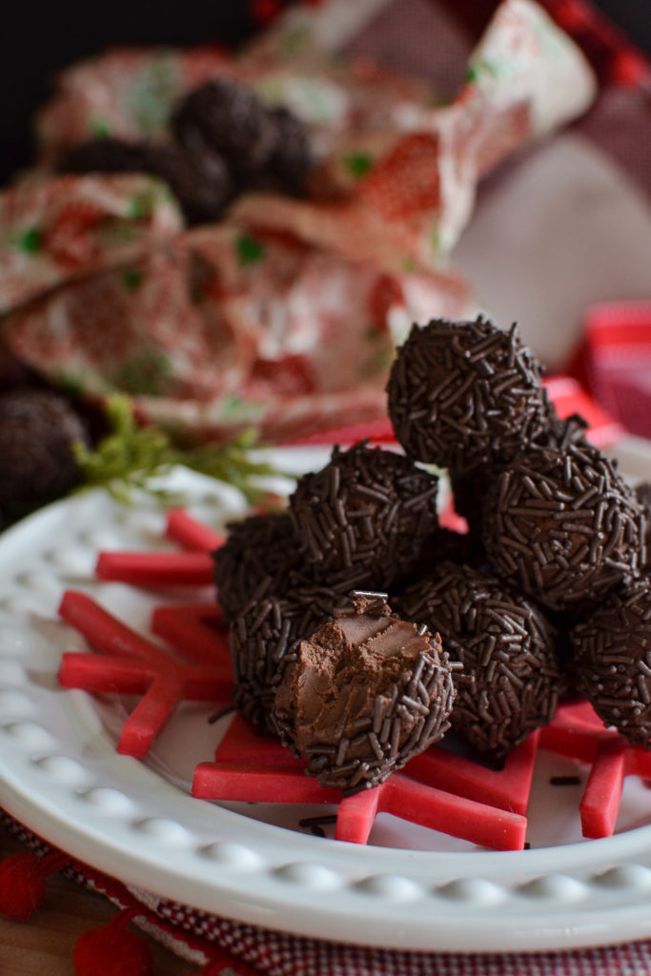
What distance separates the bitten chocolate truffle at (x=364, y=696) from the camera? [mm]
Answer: 253 mm.
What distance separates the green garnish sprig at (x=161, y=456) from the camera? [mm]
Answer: 380 mm.
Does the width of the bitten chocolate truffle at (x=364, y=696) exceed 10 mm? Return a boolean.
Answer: True
